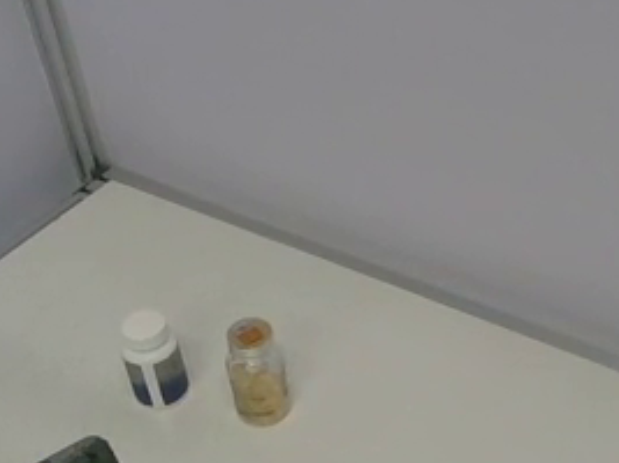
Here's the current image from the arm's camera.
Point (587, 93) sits 717 mm from the camera.
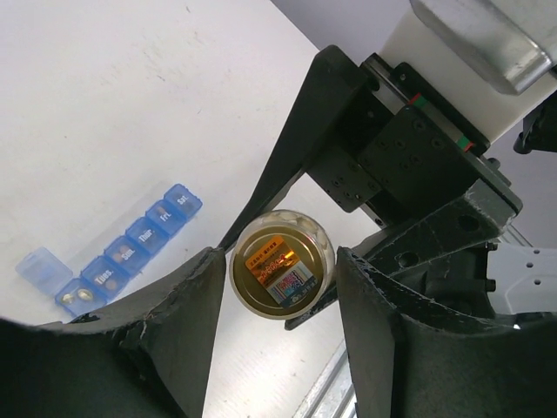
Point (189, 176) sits 425 mm from the camera.
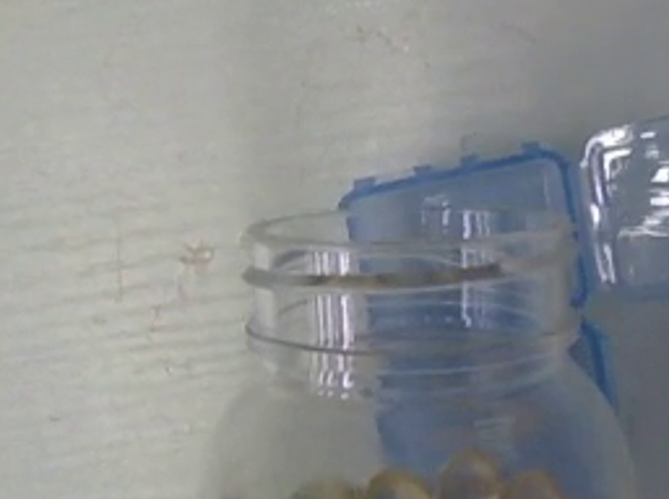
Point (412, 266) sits 94 mm from the camera.
